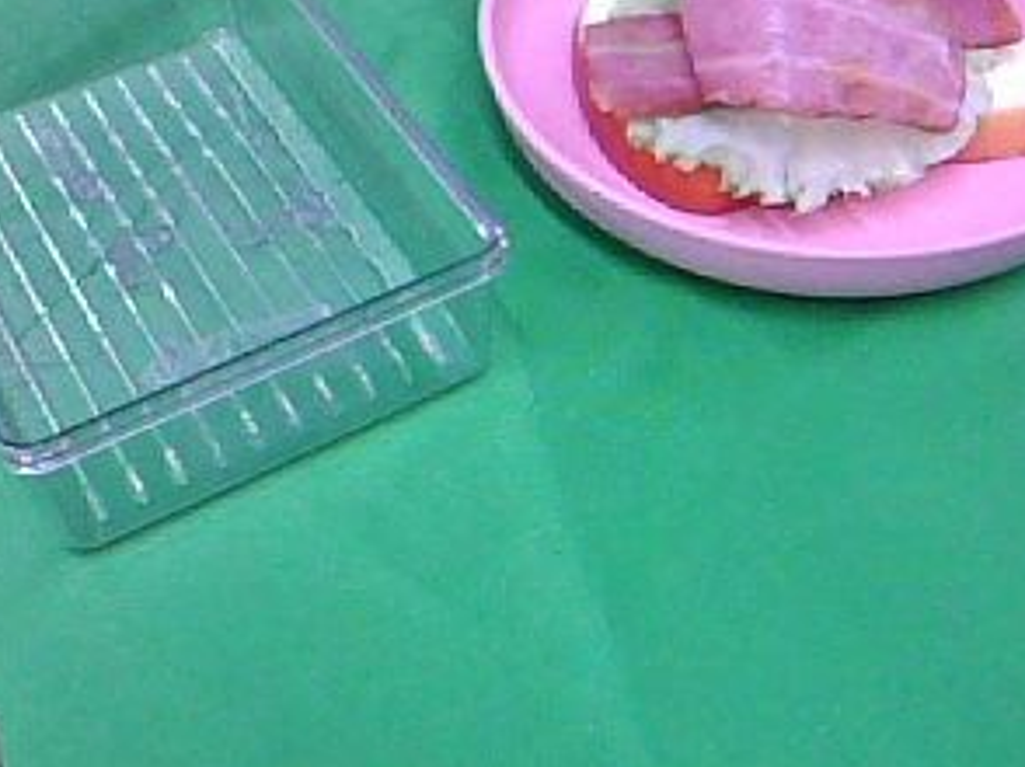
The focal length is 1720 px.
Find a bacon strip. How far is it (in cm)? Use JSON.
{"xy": [793, 33], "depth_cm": 47.0}
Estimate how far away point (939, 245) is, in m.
0.457
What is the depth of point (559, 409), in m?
0.458
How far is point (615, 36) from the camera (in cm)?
51.4
